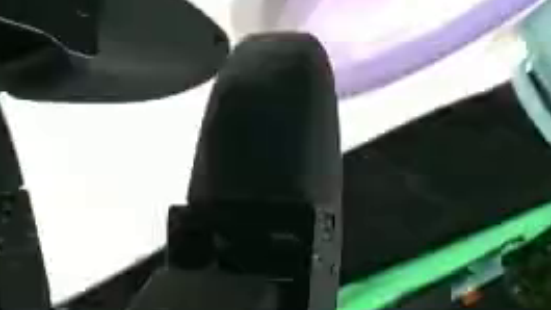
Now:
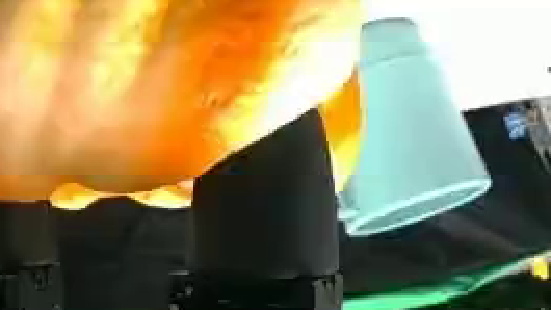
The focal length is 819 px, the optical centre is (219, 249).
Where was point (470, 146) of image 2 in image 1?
out of view
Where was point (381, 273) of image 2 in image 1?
out of view
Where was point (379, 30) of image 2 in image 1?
out of view
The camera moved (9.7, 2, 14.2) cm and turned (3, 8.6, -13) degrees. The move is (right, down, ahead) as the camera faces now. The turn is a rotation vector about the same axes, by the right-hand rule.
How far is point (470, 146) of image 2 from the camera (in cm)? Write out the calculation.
In image 1: out of view, so can't triangulate
Estimated depth ≈ 40.7 cm
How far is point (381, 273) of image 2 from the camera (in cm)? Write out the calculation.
In image 1: out of view, so can't triangulate
Estimated depth ≈ 96.9 cm
